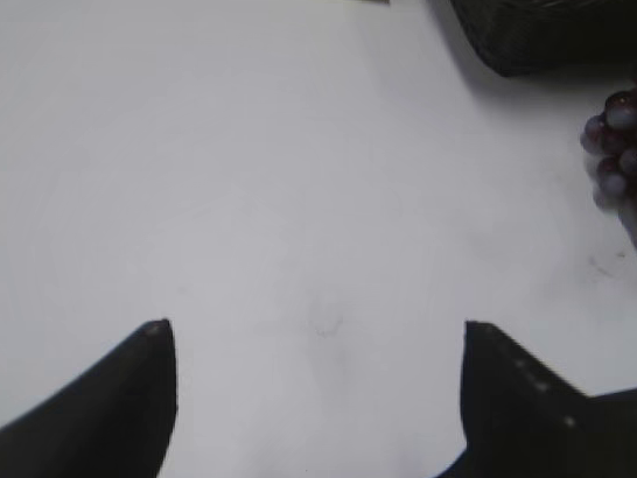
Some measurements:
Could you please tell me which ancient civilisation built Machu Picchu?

The Inca

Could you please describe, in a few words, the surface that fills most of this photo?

A plain, pale tabletop-like surface

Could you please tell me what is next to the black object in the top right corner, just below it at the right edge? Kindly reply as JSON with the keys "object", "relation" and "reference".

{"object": "dark purple grapes", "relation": "next to", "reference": "black object in the top right corner"}

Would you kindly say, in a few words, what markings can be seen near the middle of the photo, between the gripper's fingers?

Faint grey smudges or scuffs

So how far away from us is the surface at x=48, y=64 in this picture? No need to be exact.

45cm.

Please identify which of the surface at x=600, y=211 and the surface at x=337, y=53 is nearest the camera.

the surface at x=600, y=211

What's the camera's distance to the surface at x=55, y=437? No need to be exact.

Depth: 8cm.

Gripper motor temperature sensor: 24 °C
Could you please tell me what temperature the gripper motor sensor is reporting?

The gripper motor temperature sensor reads 24 °C.

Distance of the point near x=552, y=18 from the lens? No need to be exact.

Close to 36cm.

